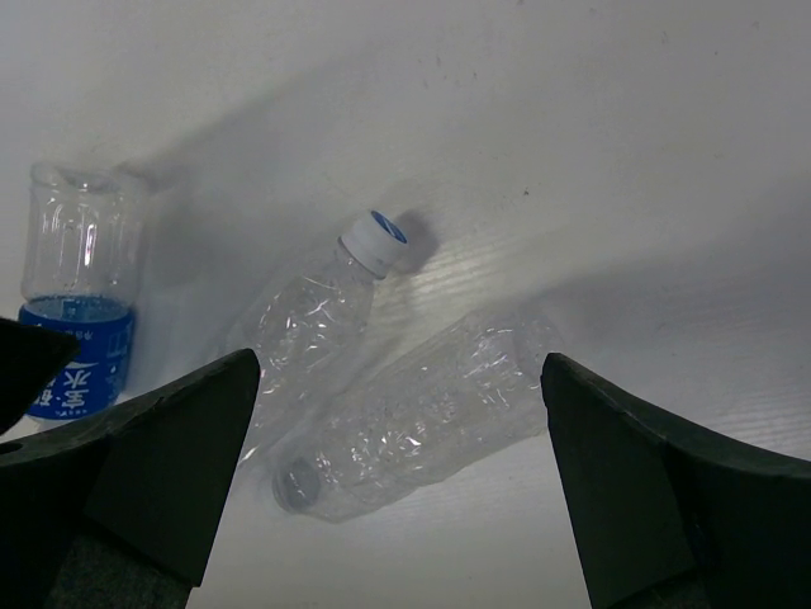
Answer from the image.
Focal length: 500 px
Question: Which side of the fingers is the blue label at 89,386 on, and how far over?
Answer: 20.6 centimetres left, roughly.

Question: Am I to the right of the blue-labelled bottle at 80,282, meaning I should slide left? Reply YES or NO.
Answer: YES

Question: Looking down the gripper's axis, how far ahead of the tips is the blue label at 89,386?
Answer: 7.9 centimetres forward.

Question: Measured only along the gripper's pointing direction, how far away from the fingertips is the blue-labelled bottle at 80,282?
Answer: Roughly 13.3 centimetres ahead of the tips.

